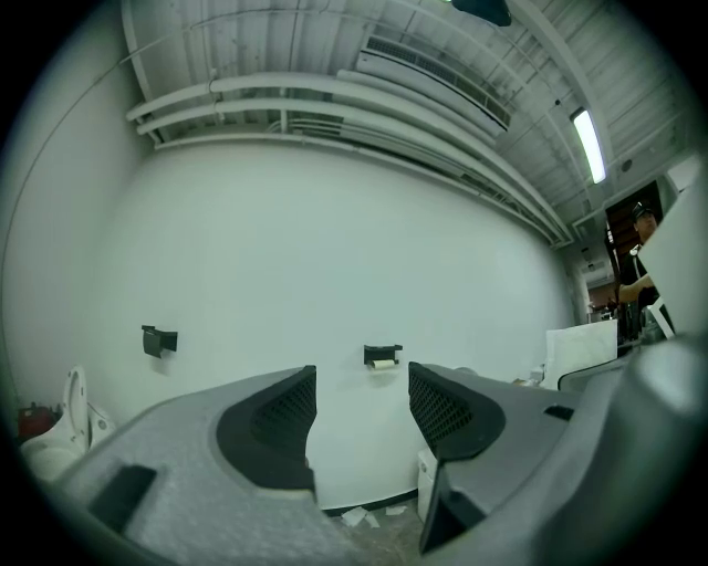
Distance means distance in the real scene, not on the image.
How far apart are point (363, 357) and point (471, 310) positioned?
85.8 centimetres

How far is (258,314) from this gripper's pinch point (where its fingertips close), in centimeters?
78.7

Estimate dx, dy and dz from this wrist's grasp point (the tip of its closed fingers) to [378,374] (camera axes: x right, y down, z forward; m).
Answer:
(0.102, 0.418, 0.681)

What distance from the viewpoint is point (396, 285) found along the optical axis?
945 mm

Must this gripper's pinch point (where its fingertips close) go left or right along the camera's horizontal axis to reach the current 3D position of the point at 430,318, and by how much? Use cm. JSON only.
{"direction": "right", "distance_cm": 43.6}

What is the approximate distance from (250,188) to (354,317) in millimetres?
1038

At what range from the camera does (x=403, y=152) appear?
119.4 centimetres

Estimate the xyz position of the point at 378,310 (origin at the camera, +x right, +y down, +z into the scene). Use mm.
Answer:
(115, 147, 877)

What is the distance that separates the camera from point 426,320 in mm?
940

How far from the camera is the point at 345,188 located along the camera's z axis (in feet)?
3.468

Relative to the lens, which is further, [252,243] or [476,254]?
[476,254]

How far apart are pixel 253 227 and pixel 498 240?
2.119 m

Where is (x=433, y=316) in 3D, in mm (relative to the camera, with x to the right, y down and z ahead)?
(462, 209, 958)

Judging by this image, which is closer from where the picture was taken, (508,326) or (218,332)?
(218,332)

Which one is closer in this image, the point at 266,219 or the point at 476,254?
the point at 266,219

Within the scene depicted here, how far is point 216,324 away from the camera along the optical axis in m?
0.651

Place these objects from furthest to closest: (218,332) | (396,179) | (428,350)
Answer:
(396,179), (428,350), (218,332)

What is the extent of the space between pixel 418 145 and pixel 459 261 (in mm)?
1010

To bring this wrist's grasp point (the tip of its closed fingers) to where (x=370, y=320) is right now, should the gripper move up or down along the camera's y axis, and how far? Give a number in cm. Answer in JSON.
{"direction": "down", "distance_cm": 14.2}

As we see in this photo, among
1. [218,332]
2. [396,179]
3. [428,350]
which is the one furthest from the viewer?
[396,179]

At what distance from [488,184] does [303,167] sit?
5.930ft

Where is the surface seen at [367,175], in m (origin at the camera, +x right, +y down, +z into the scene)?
(0.079, -0.819, 1.142)

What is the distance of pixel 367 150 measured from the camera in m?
1.084

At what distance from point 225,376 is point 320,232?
887 millimetres

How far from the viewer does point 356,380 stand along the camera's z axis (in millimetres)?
756

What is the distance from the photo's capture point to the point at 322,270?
86.3 centimetres

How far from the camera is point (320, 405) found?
683mm
